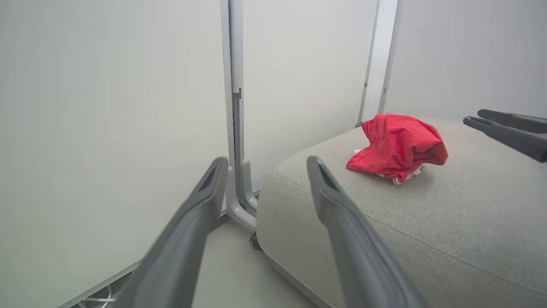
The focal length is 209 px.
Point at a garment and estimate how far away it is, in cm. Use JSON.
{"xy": [397, 145], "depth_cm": 37.0}
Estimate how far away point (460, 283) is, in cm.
25.9
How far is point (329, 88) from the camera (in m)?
1.097
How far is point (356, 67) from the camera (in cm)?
125.4
